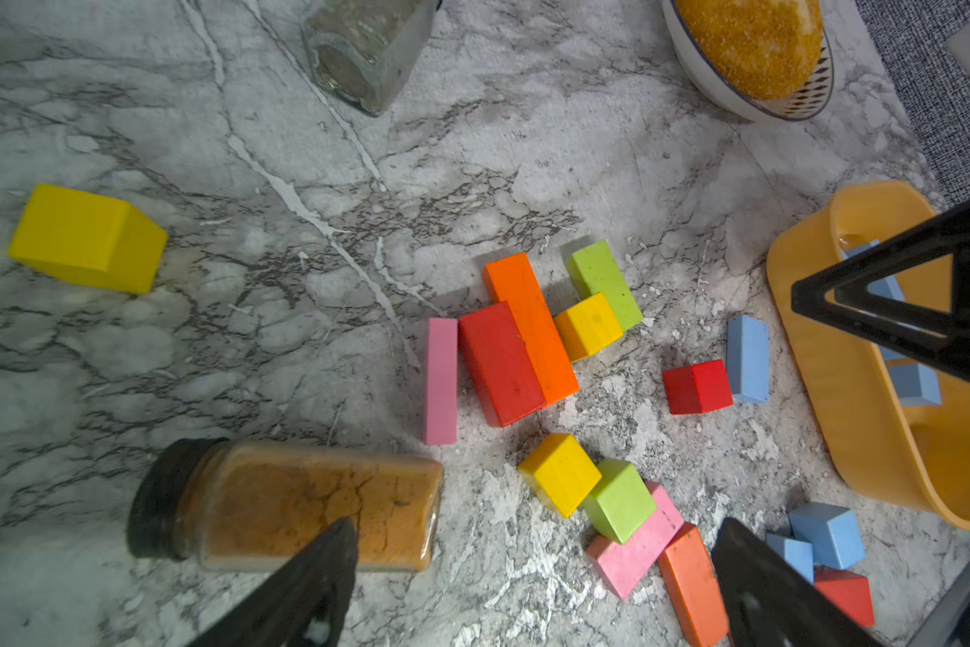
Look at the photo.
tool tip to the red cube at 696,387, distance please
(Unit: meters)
0.173

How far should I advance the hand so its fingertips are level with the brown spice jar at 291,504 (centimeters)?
3.3

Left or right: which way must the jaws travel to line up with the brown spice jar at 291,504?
left

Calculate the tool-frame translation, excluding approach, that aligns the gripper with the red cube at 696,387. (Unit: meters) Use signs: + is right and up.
[0.107, -0.047]

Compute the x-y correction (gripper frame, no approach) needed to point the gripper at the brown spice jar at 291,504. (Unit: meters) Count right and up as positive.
[-0.091, -0.031]

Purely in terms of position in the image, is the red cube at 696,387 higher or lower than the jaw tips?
higher

